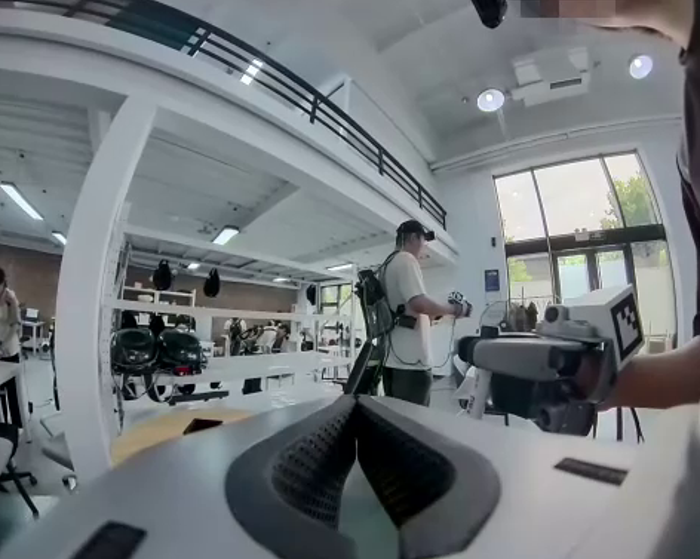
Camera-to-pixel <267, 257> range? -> ~1.68 meters
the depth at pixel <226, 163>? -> ~2.00 meters
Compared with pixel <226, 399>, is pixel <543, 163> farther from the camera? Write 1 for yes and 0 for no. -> 1
